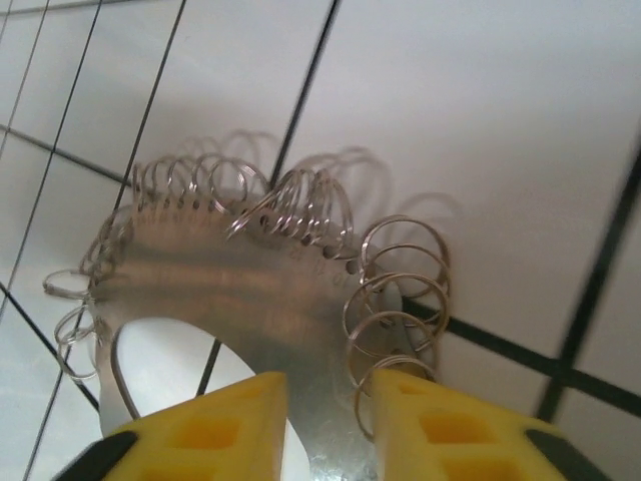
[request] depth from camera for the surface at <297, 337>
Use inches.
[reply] The depth is 4.8 inches.
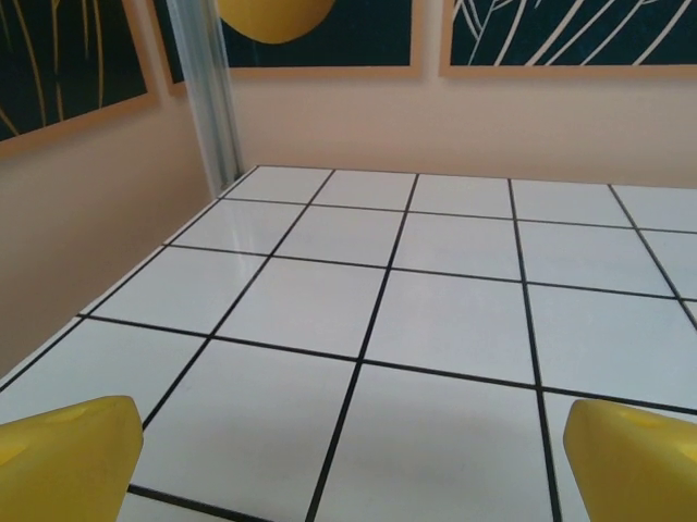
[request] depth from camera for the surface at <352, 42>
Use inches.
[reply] The depth is 18.3 inches.
